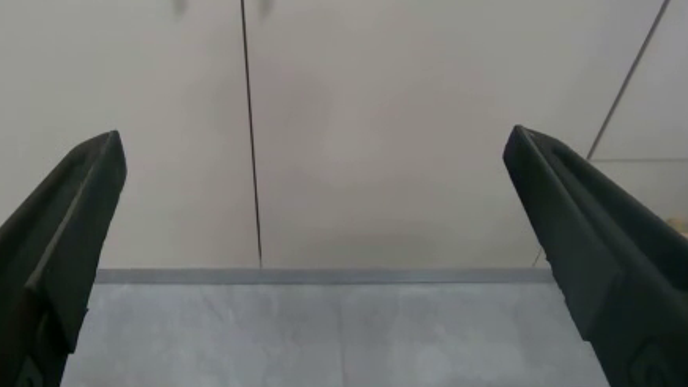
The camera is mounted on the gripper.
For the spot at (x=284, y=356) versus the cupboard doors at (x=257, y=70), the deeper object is the spot at (x=284, y=356).
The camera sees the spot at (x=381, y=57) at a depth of 495 mm.
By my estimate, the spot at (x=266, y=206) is 632 mm from the camera.
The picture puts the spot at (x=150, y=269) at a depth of 756 mm.
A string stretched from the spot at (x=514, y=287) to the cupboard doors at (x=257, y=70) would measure 560 mm.
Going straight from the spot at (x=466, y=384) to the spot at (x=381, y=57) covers 483 mm.
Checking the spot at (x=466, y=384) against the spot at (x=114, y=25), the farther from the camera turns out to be the spot at (x=466, y=384).
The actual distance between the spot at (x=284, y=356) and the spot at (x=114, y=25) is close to 500 mm.
